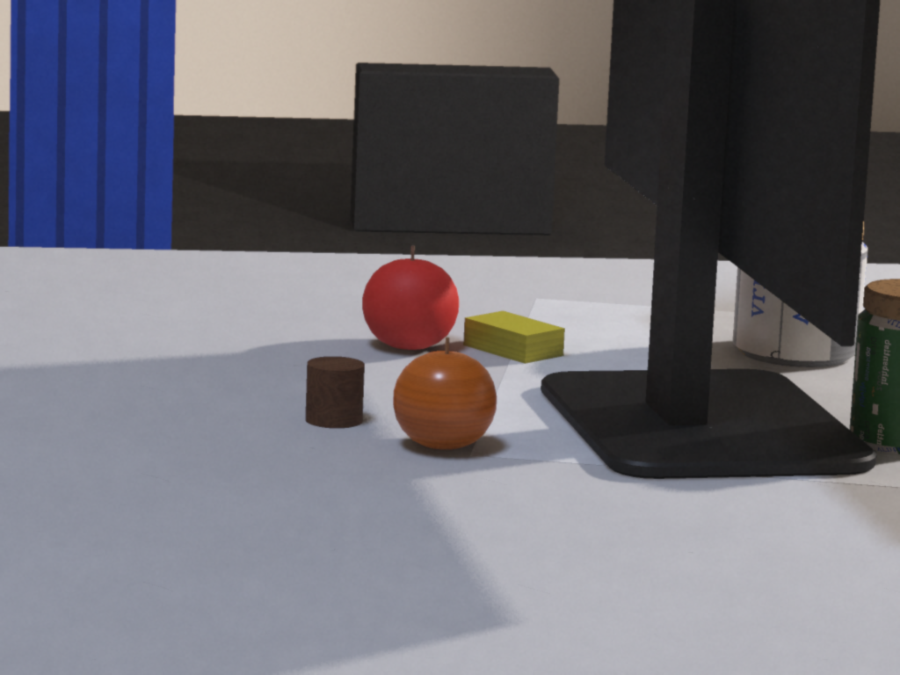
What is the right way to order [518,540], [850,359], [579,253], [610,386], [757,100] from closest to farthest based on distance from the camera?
[518,540]
[757,100]
[610,386]
[850,359]
[579,253]

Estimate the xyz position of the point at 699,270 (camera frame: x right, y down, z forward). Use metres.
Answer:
(0.154, -0.042, 1.939)

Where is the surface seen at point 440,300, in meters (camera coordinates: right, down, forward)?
(-0.006, -0.025, 2.135)

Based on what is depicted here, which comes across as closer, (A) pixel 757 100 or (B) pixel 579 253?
(A) pixel 757 100

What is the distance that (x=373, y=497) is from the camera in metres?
1.821

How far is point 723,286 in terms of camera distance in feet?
7.854

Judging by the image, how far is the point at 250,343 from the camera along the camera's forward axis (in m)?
2.160

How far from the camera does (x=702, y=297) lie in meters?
1.944

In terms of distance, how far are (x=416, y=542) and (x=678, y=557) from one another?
0.145 metres

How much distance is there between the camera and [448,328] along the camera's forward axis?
2148 millimetres

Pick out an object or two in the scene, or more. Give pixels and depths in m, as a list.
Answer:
- block [514,337]: 2.140 m

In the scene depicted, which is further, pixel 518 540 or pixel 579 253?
pixel 579 253

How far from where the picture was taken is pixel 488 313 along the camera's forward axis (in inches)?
86.16

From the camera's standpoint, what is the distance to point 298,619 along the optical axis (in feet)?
5.273

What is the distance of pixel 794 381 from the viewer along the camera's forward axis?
2119 millimetres

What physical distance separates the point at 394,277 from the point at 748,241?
33.3cm

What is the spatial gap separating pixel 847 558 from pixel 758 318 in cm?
43.5

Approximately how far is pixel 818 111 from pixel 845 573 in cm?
25.9
